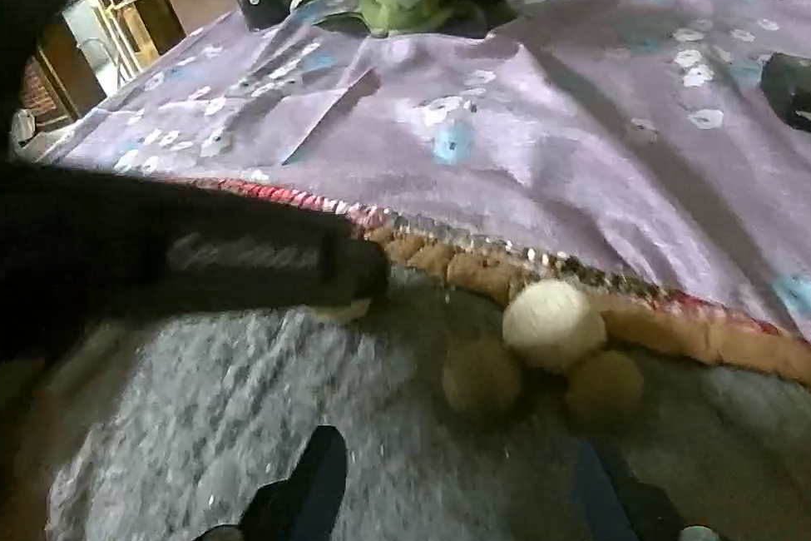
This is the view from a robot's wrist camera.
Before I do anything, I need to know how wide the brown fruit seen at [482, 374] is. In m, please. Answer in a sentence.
To fit around the brown fruit seen at [482, 374], the fingers should spread 0.022 m.
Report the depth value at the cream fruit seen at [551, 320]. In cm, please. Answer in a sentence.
In this image, the depth of the cream fruit seen at [551, 320] is roughly 14.0 cm.
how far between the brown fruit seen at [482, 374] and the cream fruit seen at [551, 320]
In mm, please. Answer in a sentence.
The 3D distance between the brown fruit seen at [482, 374] and the cream fruit seen at [551, 320] comes to 25 mm.
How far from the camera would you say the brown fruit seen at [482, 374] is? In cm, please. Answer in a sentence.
The brown fruit seen at [482, 374] sits 13.5 cm from the camera.
